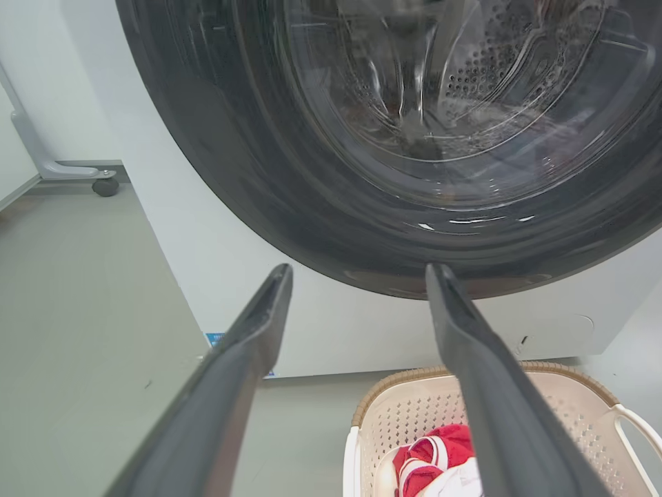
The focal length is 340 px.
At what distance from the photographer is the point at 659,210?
0.935 feet

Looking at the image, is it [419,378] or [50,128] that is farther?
[50,128]

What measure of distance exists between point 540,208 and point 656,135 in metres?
0.113

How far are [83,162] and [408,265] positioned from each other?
3.966ft

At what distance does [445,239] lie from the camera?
0.312 meters

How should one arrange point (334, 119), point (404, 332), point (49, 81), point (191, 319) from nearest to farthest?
1. point (334, 119)
2. point (404, 332)
3. point (191, 319)
4. point (49, 81)

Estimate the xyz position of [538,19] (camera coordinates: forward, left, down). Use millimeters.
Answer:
(263, -171, -190)

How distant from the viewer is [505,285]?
0.328 m

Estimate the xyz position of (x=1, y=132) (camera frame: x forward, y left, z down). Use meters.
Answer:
(0.917, 0.874, -0.309)

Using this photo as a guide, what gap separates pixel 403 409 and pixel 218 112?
0.362 m

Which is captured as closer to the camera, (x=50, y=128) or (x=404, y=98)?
(x=404, y=98)

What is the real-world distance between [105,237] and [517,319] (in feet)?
3.068

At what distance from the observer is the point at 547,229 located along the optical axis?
306 millimetres

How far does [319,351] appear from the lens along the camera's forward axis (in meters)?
0.468

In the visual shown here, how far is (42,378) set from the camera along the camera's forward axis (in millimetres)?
559

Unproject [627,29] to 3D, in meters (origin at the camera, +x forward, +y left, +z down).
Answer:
(0.251, -0.244, -0.182)

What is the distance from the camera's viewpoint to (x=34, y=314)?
674 millimetres

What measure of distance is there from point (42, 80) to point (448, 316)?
128.0 centimetres

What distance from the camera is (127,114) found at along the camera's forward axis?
0.924 ft

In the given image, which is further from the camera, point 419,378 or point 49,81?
point 49,81

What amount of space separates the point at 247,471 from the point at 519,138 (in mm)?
505

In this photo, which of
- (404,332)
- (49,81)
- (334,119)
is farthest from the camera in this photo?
(49,81)

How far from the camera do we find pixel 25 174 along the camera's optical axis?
3.316ft
